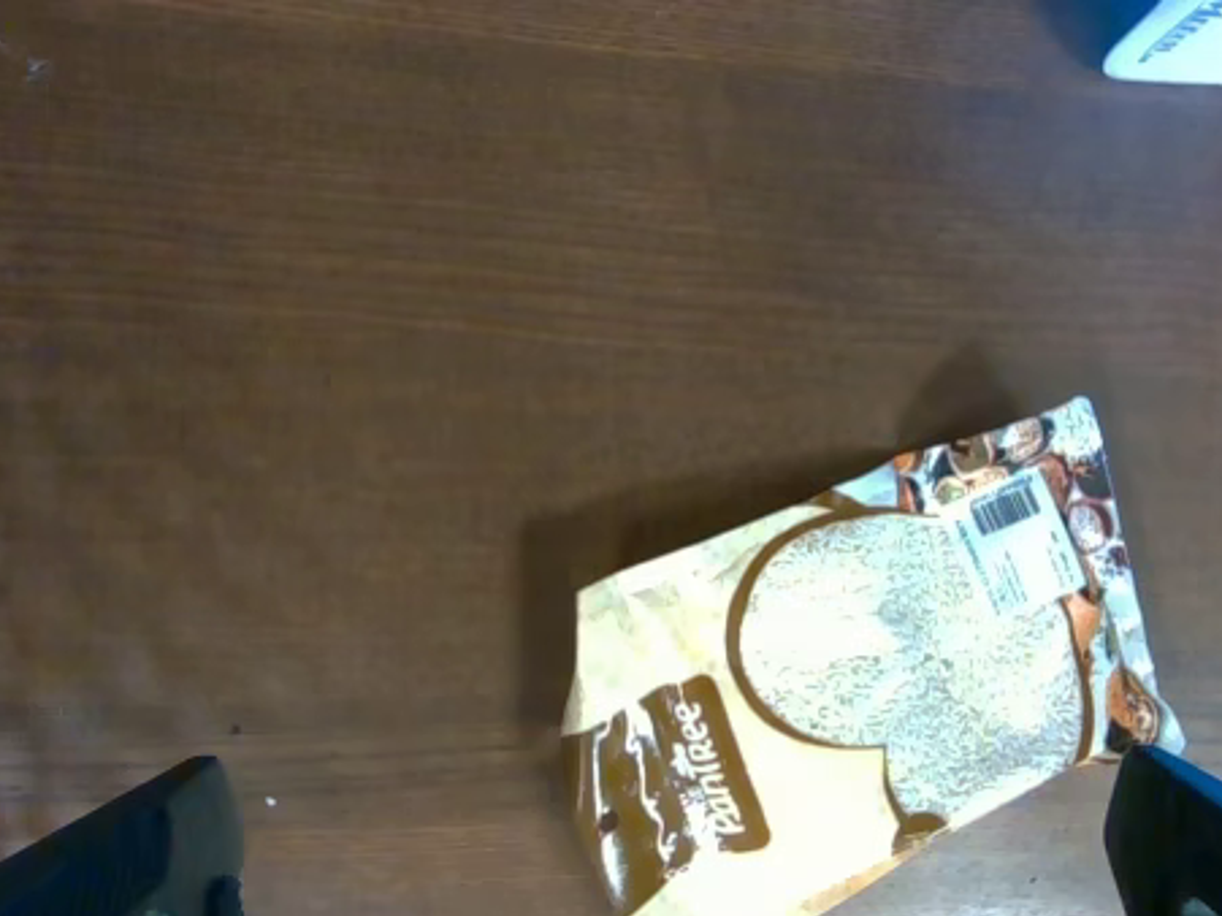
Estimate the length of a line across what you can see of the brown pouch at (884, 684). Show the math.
Physical size ≈ 22.9 cm
Edges: (576, 812), (1134, 581)
Size in the image = sqrt((1134 - 576)^2 + (812 - 581)^2) = 604 px
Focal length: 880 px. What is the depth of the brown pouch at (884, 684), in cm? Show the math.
Distance from the camera = focal length * physical size / size in the image = 880 * 22.9 / 604 = 33.4 cm
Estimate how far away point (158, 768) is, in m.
0.30
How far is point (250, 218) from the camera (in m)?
0.30
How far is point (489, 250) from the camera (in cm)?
31.4
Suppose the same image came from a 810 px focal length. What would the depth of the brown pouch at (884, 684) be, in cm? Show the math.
Distance from the camera = focal length * physical size / size in the image = 810 * 22.9 / 604 = 30.7 cm
